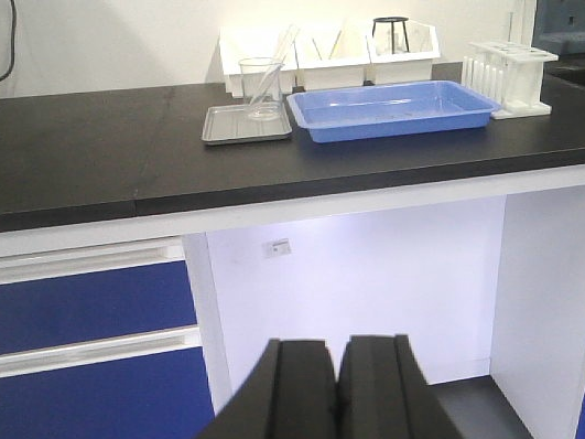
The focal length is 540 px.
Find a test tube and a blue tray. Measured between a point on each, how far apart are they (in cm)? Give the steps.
Test tube: at (288, 45), depth ≈ 114.7 cm
Blue tray: at (393, 105), depth ≈ 103.7 cm
Difference in the image plane ≈ 26.0 cm
Depth difference = 114.7 − 103.7 = 11.0 cm
Total distance = √(difference in the image plane² + depth difference²) = √(26.0² + 11.0²) = 28.2 cm
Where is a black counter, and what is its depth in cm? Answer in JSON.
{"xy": [96, 150], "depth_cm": 86.2}
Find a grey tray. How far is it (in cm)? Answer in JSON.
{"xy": [224, 128], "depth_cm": 94.0}
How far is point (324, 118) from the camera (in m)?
0.995
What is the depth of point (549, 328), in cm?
109.7
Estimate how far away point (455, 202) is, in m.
1.186
